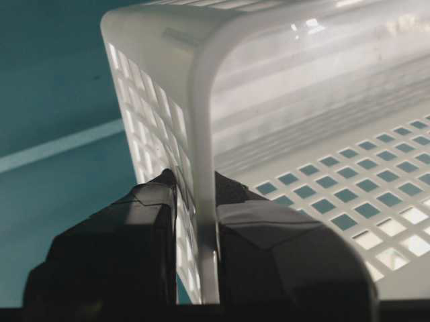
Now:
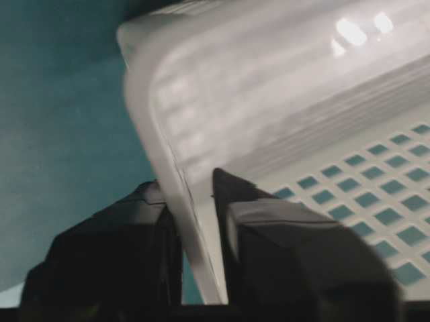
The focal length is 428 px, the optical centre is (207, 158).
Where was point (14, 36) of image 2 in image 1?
out of view
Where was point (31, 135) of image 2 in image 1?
out of view
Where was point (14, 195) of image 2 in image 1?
out of view
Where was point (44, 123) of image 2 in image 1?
out of view
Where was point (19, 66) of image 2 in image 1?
out of view
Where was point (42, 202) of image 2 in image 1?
out of view
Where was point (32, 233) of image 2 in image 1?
out of view
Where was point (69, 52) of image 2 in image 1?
out of view
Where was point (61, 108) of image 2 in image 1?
out of view
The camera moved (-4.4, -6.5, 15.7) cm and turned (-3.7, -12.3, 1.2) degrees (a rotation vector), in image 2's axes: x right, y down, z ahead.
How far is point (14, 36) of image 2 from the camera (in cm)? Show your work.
In image 1: out of view, so can't triangulate
Depth ≈ 18.8 cm
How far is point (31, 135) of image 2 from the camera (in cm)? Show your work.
In image 1: out of view, so can't triangulate
Depth ≈ 20.6 cm
